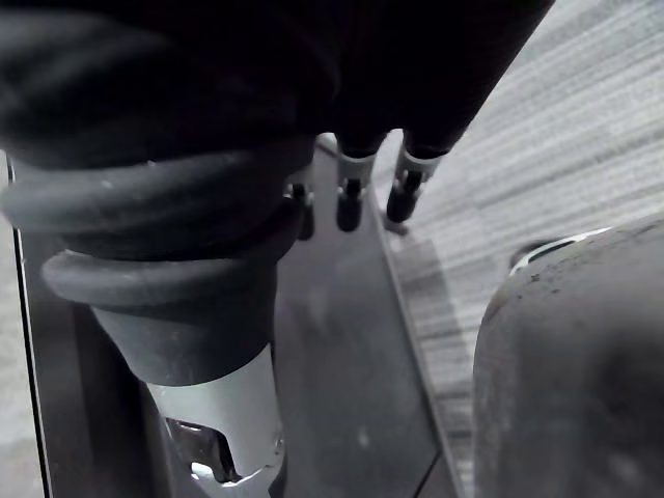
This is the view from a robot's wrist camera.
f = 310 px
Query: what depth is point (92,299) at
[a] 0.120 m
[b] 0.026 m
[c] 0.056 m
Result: c
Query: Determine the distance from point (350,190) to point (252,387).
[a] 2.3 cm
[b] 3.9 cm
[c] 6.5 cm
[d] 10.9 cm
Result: d
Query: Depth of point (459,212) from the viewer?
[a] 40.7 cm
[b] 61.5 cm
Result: b
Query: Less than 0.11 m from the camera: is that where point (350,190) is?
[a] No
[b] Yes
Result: a
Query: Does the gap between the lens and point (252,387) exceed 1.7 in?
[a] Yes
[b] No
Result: a
